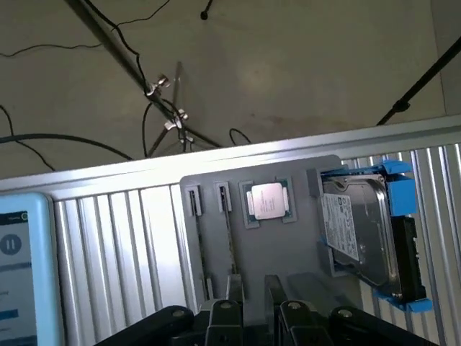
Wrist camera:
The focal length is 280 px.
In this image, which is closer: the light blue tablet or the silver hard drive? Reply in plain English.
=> Looks like the silver hard drive.
